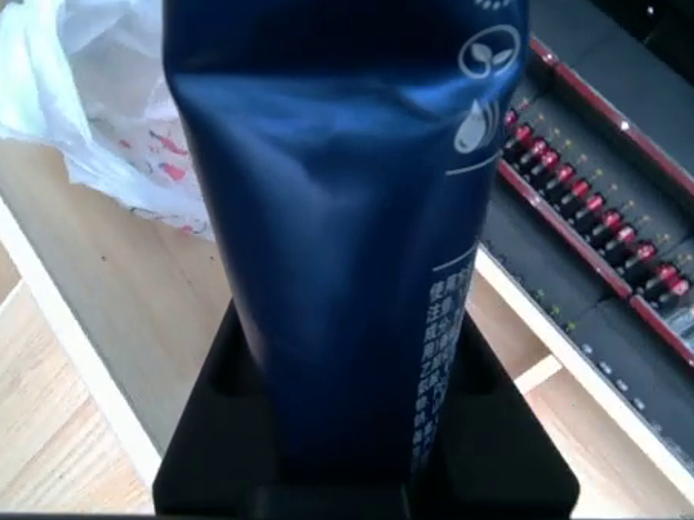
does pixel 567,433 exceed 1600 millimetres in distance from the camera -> no
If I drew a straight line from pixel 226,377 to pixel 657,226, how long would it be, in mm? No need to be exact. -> 2044 millimetres
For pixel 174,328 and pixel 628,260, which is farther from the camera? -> pixel 628,260
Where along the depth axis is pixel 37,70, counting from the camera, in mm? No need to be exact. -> 322 millimetres
